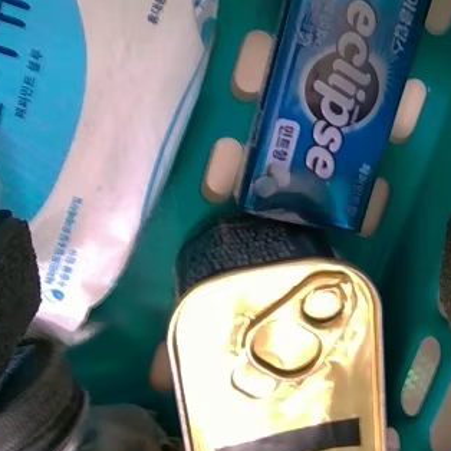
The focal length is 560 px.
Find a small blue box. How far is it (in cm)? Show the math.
Location: (336, 82)
Edge pixels: (269, 73), (395, 111)
Size in the image = √((395 - 269)² + (111 - 73)²) = 132 px
Physical size ≈ 3.8 cm
Depth = focal length × physical size / size in the image = 560 × 3.8 / 132 = 16.1 cm
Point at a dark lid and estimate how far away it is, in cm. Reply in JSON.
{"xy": [20, 425], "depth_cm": 13.9}
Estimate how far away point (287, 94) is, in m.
0.156
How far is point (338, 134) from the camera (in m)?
0.161
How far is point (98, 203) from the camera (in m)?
0.138
